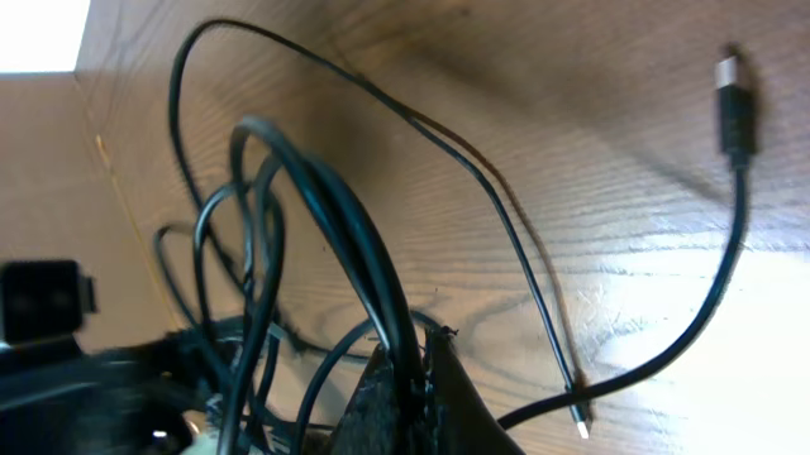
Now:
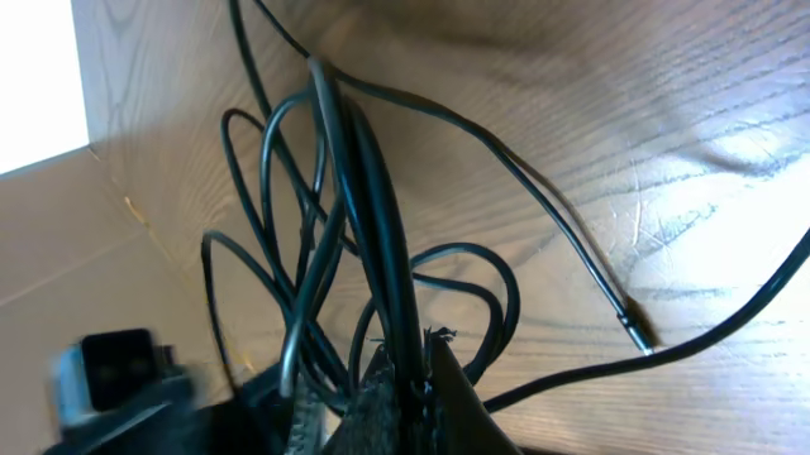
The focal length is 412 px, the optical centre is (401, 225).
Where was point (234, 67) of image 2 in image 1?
[266, 47]
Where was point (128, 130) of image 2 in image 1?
[126, 72]
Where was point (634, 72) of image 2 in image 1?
[656, 171]
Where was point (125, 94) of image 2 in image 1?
[136, 35]
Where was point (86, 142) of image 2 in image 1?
[72, 68]
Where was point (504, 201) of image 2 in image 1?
[499, 250]
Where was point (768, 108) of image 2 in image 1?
[762, 236]
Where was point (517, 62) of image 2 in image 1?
[551, 129]
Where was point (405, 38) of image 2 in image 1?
[451, 75]
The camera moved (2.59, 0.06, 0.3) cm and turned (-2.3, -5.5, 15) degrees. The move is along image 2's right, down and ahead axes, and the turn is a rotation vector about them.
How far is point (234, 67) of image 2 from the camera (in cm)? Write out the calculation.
Same point in image 1: (266, 47)
Lens distortion: small
Corrected for the turn = (266, 47) rotated by (2.3, 5.5, -15) degrees = (264, 69)
Parallax in x = 264 − 234 = 30 px
Pixels from centre = 264 − 401 = -137 px
Depth = (focal length × move right − pixels from centre × move ahead) / parallax = (412 × 2.59 − (-137) × 0.3) / 30 = (1067.08 − (-41.1)) / 30 = 1108.18 / 30 = 36.9 cm
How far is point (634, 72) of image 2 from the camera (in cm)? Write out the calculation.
Same point in image 1: (656, 171)
Lens distortion: small
Corrected for the turn = (656, 171) rotated by (2.3, 5.5, -15) degrees = (689, 75)
Parallax in x = 689 − 634 = 55 px
Pixels from centre = 689 − 401 = 288 px
Depth = (focal length × move right − pixels from centre × move ahead) / parallax = (412 × 2.59 − 288 × 0.3) / 55 = (1067.08 − 86.4) / 55 = 980.68 / 55 = 17.8 cm
